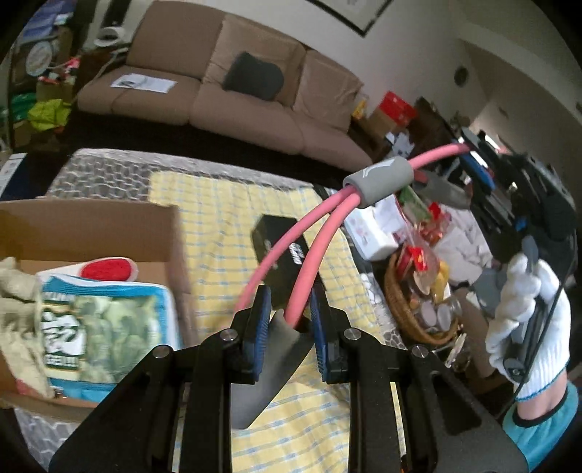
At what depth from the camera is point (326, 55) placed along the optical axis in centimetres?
141.2

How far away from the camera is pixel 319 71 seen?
1.30m

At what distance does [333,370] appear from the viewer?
0.218 feet

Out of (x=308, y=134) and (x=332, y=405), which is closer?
(x=332, y=405)

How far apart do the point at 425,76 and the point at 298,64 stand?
1.68 m

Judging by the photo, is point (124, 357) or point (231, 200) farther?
point (231, 200)

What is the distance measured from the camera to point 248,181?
632 millimetres

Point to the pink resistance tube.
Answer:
(320, 233)

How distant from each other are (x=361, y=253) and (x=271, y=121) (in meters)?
0.85

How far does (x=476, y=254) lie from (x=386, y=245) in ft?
3.52

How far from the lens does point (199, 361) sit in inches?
2.44

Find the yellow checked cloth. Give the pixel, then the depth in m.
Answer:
(218, 218), 0.481 m

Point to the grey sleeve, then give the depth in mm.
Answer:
(378,178), 135 mm

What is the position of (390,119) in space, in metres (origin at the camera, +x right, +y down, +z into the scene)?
(0.995, -1.147, 1.853)

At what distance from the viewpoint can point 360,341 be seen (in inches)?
2.89

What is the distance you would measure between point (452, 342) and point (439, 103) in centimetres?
293.5

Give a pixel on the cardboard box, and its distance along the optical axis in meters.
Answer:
(109, 233), 0.251 meters

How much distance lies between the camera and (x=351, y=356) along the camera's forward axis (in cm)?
7.0

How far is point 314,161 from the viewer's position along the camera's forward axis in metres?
1.28

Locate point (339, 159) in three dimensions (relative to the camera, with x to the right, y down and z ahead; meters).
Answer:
(0.313, -0.475, 1.341)
